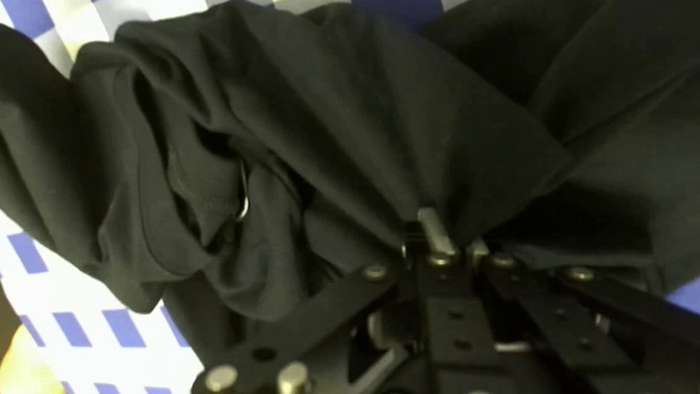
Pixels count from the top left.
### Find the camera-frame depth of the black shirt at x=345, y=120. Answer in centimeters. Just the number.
19.8

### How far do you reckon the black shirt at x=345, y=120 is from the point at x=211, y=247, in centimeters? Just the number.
9.8

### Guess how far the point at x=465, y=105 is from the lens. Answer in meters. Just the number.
0.176

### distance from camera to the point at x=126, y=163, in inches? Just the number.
9.8

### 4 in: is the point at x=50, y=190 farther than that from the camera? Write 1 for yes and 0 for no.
1

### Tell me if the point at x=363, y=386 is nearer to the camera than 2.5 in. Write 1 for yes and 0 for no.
0

